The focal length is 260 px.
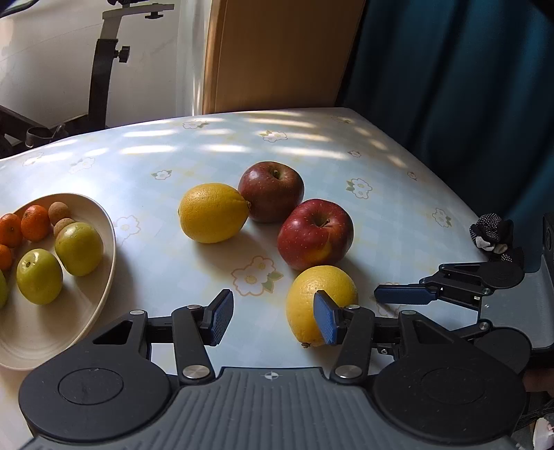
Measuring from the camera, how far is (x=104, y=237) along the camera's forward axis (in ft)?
0.682

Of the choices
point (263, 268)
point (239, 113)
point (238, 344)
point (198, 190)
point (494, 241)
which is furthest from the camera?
point (239, 113)

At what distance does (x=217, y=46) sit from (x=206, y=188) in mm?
344

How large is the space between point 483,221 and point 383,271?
0.211m

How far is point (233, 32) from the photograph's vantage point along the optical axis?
1.175ft

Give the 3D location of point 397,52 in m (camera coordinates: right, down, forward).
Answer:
(0.285, -0.420, 0.435)

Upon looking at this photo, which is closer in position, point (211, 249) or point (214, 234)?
point (214, 234)

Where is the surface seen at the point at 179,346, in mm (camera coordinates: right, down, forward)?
(-29, 35, 70)

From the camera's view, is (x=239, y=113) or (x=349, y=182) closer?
(x=349, y=182)

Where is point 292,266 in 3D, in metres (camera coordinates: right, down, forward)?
(0.016, 0.029, 0.226)

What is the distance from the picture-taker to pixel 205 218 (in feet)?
0.694

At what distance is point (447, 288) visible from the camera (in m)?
0.177

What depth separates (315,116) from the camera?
1.643ft

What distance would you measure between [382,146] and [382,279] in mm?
324

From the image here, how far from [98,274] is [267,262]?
16.0cm

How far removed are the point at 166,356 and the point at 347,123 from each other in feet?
1.743

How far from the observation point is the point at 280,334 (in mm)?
200

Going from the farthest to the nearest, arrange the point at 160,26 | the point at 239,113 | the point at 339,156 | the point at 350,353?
the point at 160,26, the point at 239,113, the point at 339,156, the point at 350,353

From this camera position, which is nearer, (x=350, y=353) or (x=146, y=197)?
(x=350, y=353)

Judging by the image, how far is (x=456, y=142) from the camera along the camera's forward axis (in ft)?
1.350

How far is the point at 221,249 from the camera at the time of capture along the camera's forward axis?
0.801 feet

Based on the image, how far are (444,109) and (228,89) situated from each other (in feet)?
1.484

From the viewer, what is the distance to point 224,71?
41.8 centimetres
